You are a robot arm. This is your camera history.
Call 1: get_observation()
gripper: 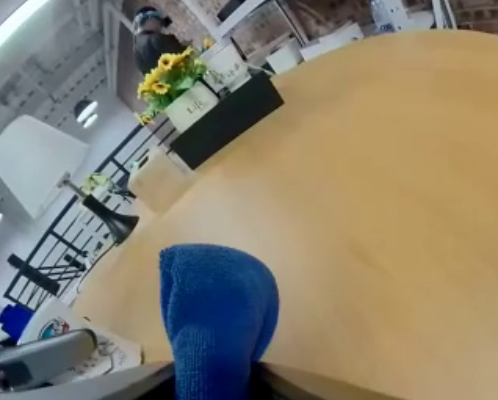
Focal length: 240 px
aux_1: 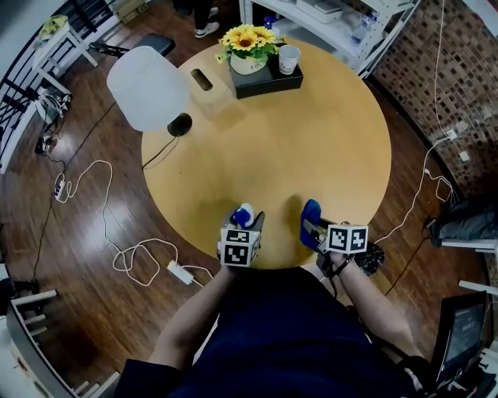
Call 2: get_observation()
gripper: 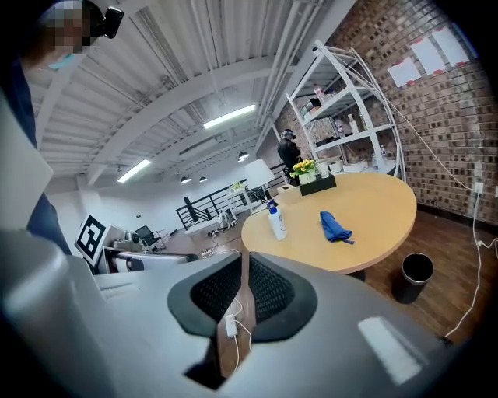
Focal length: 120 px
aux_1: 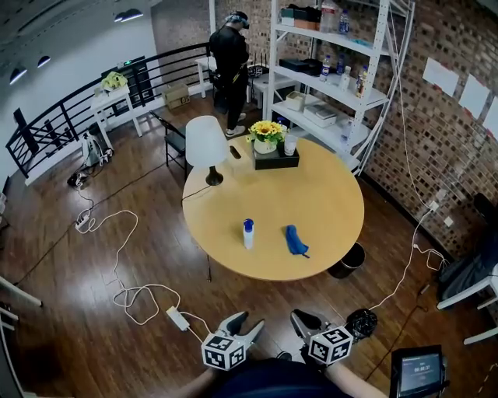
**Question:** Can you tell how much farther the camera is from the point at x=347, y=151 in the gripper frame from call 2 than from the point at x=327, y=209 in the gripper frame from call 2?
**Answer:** The point at x=347, y=151 in the gripper frame from call 2 is farther by 0.965 meters.

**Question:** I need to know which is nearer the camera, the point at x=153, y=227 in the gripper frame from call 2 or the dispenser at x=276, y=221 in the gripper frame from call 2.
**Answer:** Should be the dispenser at x=276, y=221 in the gripper frame from call 2.

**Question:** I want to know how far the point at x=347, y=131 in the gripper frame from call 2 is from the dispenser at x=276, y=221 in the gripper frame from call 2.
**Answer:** My estimate is 1.938 meters.

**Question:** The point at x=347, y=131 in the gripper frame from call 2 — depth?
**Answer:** Approximately 1.309 meters.

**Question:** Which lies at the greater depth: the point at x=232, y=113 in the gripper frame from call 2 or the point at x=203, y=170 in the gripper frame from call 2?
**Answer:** The point at x=203, y=170 in the gripper frame from call 2 is further.

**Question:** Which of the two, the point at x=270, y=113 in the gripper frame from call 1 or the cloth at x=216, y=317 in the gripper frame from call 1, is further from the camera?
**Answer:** It would be the point at x=270, y=113 in the gripper frame from call 1.

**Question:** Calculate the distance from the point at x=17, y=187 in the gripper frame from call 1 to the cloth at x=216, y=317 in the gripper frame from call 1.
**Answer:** Straight line: 0.552 meters.

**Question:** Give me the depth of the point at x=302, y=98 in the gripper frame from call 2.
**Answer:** 1.811 meters or so.

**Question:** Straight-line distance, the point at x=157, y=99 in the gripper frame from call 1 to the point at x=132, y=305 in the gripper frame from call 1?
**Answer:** Straight line: 0.478 meters.

